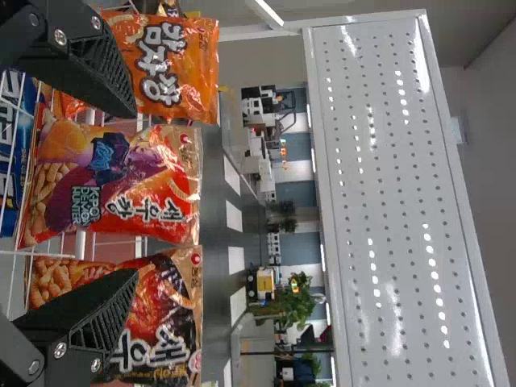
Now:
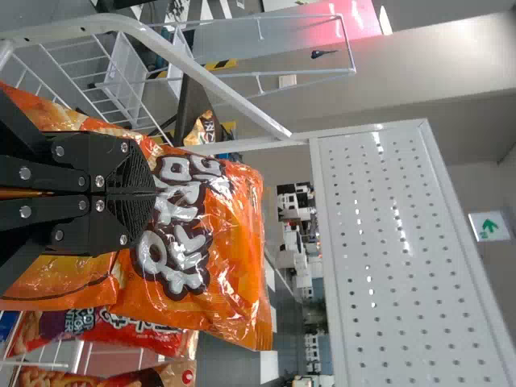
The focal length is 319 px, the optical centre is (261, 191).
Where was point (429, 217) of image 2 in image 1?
[417, 113]
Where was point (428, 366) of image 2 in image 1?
[404, 240]
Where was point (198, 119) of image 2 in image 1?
[161, 5]
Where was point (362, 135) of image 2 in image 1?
[358, 25]
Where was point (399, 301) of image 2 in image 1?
[384, 189]
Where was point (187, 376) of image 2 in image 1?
[195, 258]
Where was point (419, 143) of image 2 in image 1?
[415, 37]
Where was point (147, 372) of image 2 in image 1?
[157, 256]
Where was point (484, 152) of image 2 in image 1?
[453, 57]
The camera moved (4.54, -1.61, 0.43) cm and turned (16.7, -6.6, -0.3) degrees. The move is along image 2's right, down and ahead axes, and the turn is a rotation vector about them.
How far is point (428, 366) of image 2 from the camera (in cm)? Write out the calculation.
In image 1: (404, 240)
Lens distortion: small
Without the rotation = (404, 240) rotated by (-16.7, 6.6, 0.3) degrees = (468, 351)
Disparity in x = 468 − 428 = 40 px
Pixels from centre = 468 − 261 = 207 px
Depth = (focal length × move right − pixels from centre × move ahead) / disparity = (319 × 4.54 − 207 × 0.43) / 40 = (1448.26 − 89.01) / 40 = 1359.25 / 40 = 34.0 cm
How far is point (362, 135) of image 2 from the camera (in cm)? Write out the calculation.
In image 1: (358, 25)
Lens distortion: small
Without the rotation = (358, 25) rotated by (-16.7, 6.6, 0.3) degrees = (389, 127)
Disparity in x = 389 − 362 = 27 px
Pixels from centre = 389 − 261 = 128 px
Depth = (focal length × move right − pixels from centre × move ahead) / disparity = (319 × 4.54 − 128 × 0.43) / 27 = (1448.26 − 55.04) / 27 = 1393.22 / 27 = 51.6 cm
